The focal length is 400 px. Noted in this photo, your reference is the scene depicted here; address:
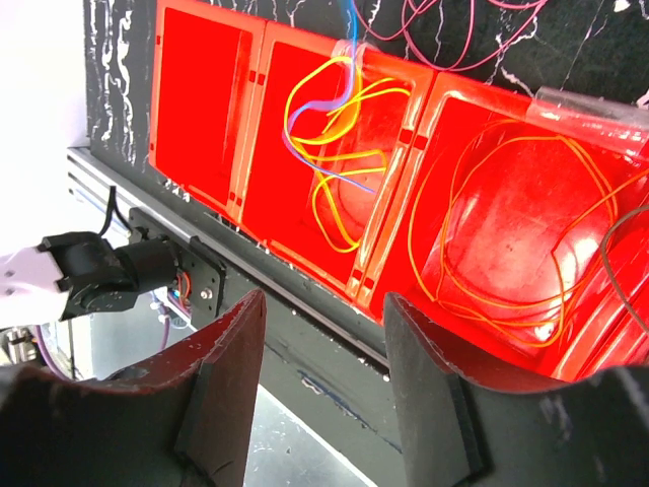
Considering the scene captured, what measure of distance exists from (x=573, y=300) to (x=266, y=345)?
0.313 metres

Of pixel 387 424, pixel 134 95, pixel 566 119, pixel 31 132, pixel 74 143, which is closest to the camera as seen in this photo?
pixel 566 119

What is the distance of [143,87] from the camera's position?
1.571 feet

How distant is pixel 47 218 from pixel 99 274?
0.384 metres

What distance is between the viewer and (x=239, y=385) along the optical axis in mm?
105

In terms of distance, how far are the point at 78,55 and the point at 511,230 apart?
2.162 feet

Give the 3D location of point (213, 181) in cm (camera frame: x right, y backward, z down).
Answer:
(-11.7, -40.5, -6.8)

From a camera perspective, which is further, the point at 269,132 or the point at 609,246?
the point at 269,132

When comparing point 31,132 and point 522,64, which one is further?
point 31,132

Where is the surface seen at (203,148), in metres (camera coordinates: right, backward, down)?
(-0.124, -0.393, -0.098)

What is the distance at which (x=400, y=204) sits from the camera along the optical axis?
219 mm

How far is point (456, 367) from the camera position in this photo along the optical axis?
78 mm

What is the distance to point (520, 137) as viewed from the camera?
0.235 metres

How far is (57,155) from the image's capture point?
641 mm

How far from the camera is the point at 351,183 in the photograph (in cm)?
32.5

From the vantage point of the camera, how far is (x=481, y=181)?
26.3cm

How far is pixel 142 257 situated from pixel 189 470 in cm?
43.6
